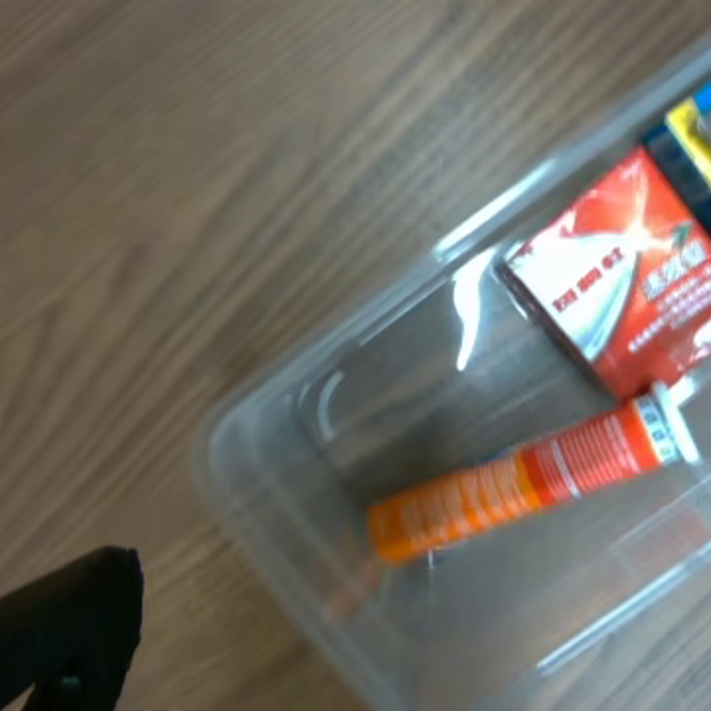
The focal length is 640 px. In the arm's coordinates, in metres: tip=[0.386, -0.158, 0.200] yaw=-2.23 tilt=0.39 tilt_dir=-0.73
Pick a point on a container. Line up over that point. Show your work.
Container: at (435, 378)
Spot straight below the gripper: (429, 400)
Offset right in the image ≈ 0.003 m
Offset up in the image ≈ 0.011 m
Image right, in the arm's axes = (cos(yaw), sin(yaw)) = (cos(-2.23), sin(-2.23)) = (-0.612, -0.790)
Image up, in the arm's axes = (-sin(yaw), cos(yaw)) = (0.790, -0.612)
Move = offset right × image right + offset up × image up = 0.003 × (-0.612, -0.790) + 0.011 × (0.790, -0.612) = (0.007, -0.009) m
Target = tip + move = (0.386, -0.158) + (0.007, -0.009) = (0.393, -0.167) m
Distance to move = √(0.007² + (-0.009)²) = 0.011 m
Already lined up (within 0.02 m)? 0.011 < 0.02, so yes
